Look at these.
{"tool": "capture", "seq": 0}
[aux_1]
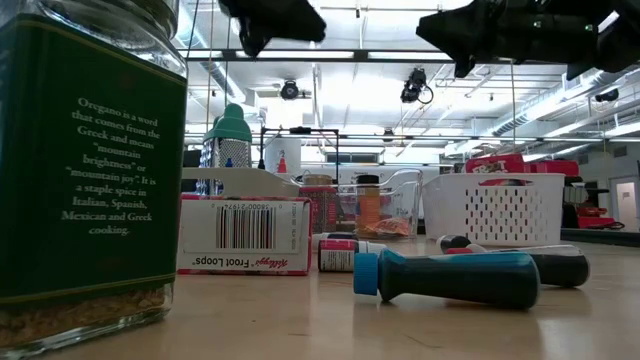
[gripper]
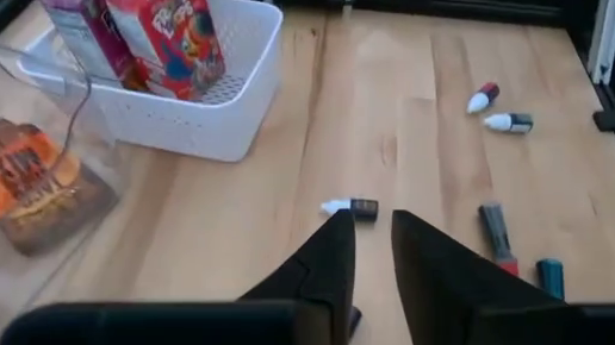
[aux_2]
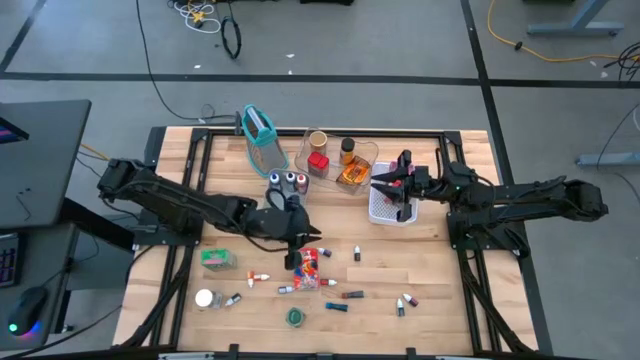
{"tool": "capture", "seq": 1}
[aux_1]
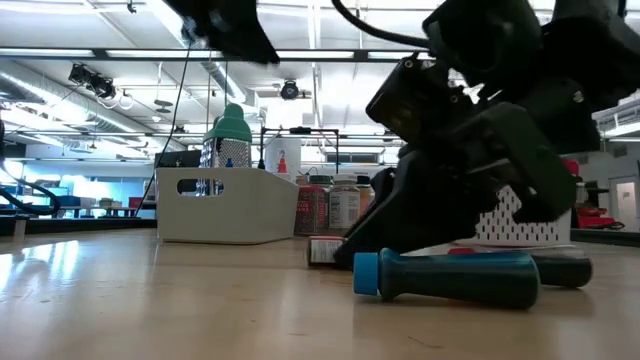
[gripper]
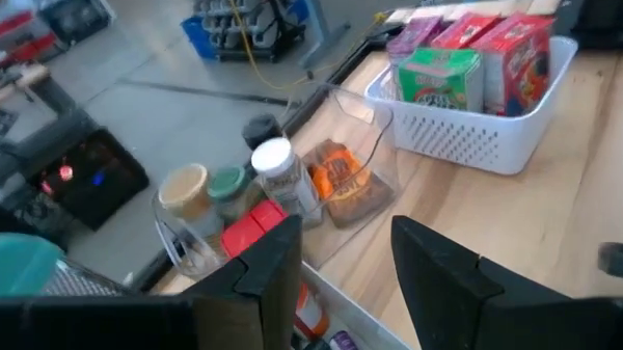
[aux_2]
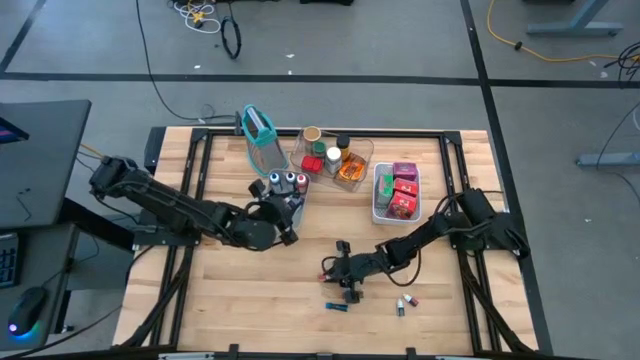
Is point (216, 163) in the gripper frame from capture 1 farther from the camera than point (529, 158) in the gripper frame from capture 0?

Yes

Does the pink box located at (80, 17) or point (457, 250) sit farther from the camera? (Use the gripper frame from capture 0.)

The pink box located at (80, 17)

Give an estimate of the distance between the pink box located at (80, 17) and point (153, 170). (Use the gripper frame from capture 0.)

138 mm

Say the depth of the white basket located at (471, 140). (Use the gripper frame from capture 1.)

348 mm

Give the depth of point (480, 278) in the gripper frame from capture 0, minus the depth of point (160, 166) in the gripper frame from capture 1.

-2400 mm

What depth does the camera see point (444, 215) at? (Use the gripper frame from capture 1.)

356 mm

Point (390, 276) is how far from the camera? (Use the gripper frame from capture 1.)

330 mm

